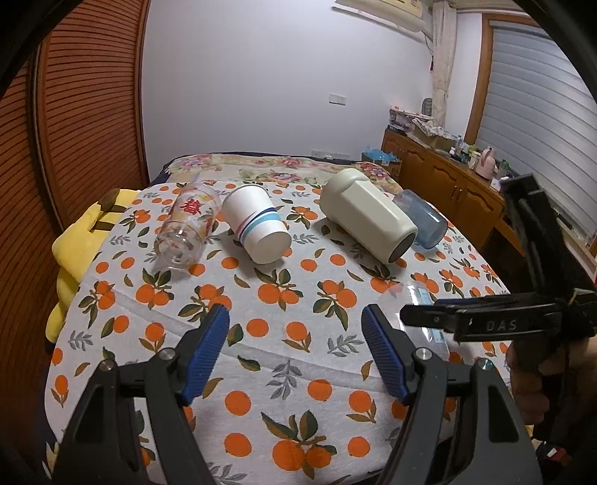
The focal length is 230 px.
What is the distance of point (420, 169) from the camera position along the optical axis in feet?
5.52

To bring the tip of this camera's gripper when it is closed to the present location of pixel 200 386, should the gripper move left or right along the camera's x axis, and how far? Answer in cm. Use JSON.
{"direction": "left", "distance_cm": 3.7}

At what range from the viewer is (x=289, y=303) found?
235 mm

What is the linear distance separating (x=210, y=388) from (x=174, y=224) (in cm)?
17.1

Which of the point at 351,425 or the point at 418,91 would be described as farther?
the point at 418,91

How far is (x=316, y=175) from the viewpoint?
124.2 centimetres

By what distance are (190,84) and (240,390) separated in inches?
88.47

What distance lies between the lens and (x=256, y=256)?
25.6cm

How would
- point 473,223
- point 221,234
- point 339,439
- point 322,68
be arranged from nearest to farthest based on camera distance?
point 339,439
point 221,234
point 473,223
point 322,68

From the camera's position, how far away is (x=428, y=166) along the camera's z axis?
61.99 inches

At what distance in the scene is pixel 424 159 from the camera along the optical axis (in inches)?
63.49

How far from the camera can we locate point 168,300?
0.685 ft

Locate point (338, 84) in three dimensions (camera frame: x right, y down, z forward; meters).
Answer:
(0.397, -1.558, 1.752)

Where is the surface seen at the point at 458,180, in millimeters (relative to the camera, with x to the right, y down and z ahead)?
(1152, -481, 1287)

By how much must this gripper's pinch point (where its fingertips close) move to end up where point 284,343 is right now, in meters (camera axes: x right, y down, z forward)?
(-0.011, 0.053, 0.066)

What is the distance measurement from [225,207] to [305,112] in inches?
80.58

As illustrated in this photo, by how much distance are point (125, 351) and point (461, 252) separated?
0.54 meters

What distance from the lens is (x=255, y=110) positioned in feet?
5.94

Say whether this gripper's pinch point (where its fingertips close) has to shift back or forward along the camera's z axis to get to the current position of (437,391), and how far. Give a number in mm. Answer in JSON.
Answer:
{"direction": "back", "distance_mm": 78}

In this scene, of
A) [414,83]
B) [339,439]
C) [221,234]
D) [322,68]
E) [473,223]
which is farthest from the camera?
[414,83]

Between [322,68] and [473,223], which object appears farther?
[322,68]

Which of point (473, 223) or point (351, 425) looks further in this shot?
point (473, 223)

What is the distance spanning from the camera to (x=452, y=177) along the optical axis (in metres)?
1.35

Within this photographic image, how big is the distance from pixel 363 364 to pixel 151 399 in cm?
18.6

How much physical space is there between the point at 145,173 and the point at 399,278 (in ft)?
4.45

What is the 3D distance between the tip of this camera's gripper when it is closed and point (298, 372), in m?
0.09

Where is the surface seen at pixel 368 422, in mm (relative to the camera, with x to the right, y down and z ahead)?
(59, 145, 143)
